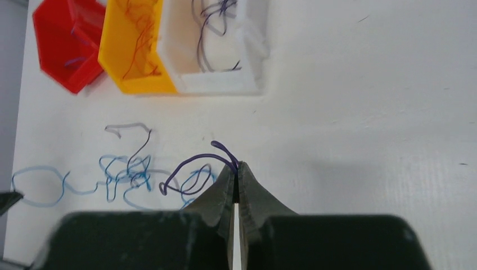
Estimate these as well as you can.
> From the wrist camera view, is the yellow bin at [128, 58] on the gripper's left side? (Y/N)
Y.
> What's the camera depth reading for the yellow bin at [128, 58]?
39.7 cm from the camera.
